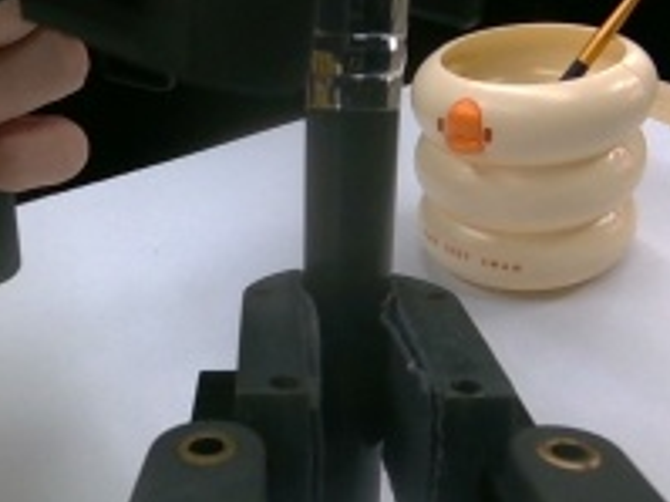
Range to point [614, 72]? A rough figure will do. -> Around 30 cm.
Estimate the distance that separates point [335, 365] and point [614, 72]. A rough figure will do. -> Somewhere around 26 cm.
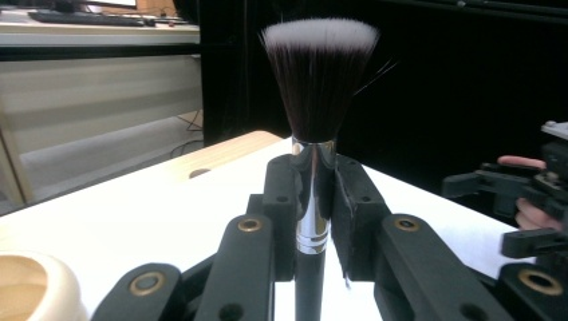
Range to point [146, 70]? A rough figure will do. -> Around 151 cm.
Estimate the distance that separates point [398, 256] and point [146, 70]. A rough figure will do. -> Somewhere around 170 cm.
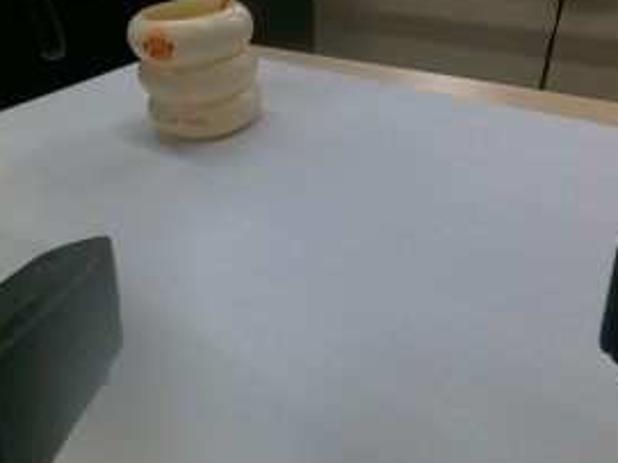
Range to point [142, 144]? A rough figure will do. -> Around 43 cm.
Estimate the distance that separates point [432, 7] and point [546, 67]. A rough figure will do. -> Somewhere around 39 cm.
